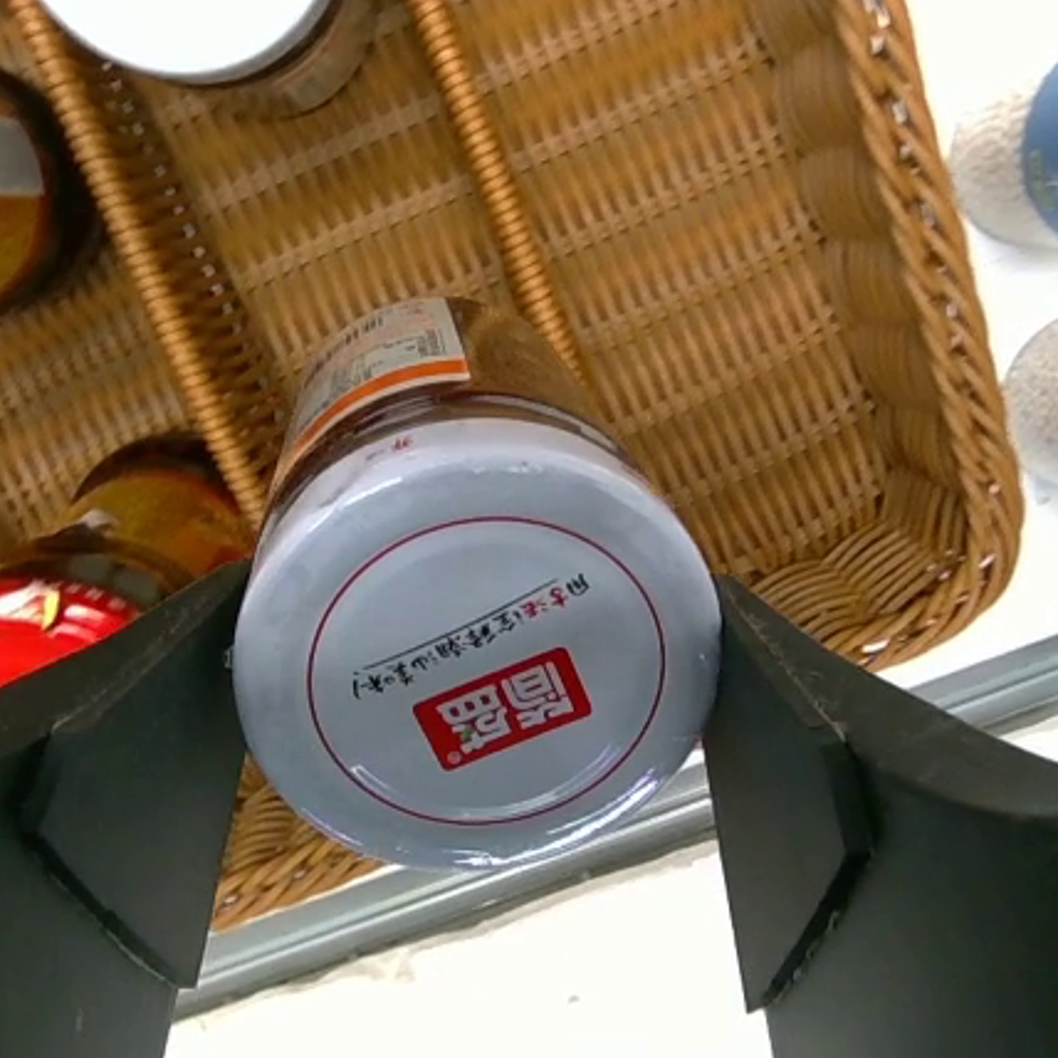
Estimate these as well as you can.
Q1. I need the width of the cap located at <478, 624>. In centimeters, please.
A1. 5.9 cm

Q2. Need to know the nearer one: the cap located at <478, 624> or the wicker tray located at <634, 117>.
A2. The cap

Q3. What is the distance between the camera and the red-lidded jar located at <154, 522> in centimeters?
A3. 22.0 cm

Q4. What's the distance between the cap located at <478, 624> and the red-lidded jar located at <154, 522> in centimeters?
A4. 13.0 cm

